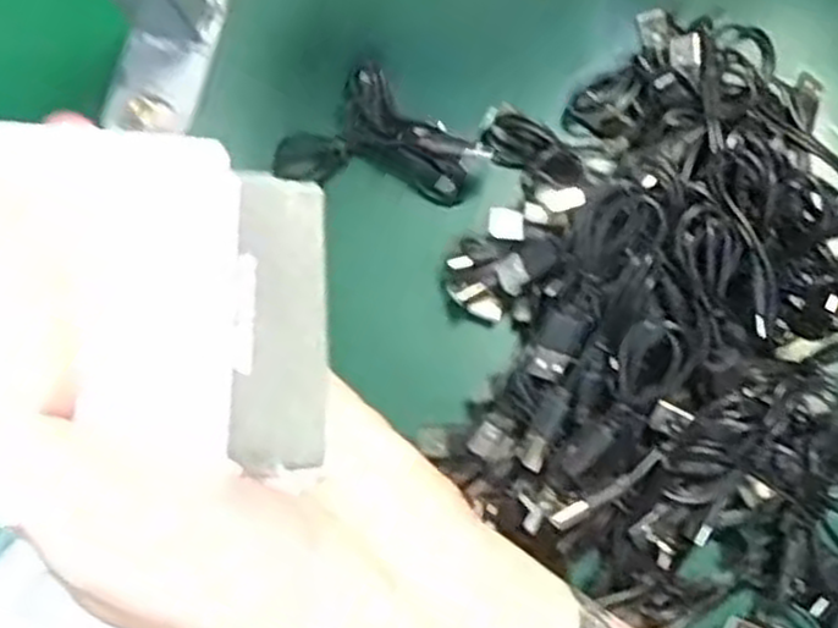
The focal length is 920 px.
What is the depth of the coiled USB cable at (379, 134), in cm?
40.4
